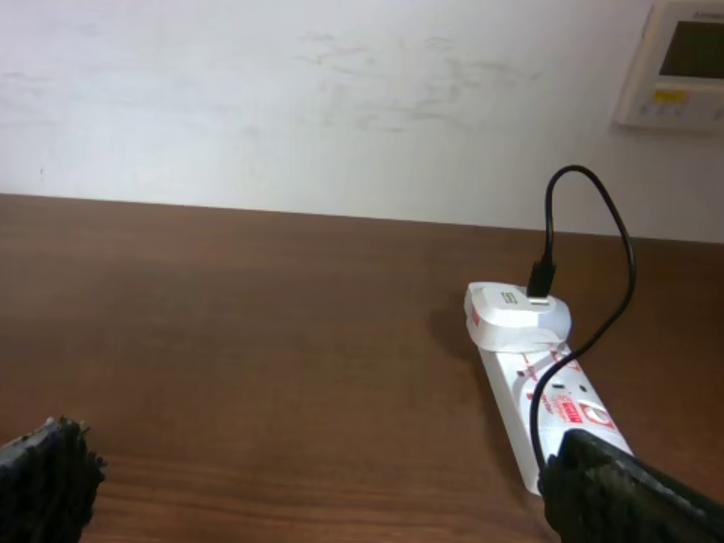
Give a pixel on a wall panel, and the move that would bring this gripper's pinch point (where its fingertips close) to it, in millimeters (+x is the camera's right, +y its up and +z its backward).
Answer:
(706, 61), offset (375, 260, -454)

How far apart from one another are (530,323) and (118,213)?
47.9 cm

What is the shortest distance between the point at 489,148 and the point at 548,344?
1.001 feet

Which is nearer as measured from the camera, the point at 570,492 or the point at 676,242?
the point at 570,492

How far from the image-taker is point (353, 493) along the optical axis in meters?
0.278

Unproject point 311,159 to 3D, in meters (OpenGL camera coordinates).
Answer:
(-0.062, 0.136, -0.589)

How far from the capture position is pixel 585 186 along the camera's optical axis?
623 millimetres

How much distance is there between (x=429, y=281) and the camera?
504 mm

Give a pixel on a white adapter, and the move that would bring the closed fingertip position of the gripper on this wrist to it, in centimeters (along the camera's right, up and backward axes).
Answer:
(519,314), offset (11.9, 0.4, -26.5)

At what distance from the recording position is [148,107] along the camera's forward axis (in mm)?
549

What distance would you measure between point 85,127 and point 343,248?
34.0 centimetres

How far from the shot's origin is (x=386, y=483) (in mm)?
287

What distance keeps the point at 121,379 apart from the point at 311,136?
0.356 m

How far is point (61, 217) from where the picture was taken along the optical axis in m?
0.544

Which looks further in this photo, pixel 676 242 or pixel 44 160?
pixel 676 242

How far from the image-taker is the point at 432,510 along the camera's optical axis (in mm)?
275

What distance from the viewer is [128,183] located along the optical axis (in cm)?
59.2

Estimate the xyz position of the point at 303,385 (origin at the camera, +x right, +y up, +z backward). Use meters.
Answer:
(-0.042, -0.082, -0.349)

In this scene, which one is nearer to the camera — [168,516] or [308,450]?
[168,516]

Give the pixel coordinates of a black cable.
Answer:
(631, 263)

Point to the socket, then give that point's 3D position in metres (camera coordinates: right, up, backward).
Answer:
(555, 408), at (0.123, -0.087, -0.321)
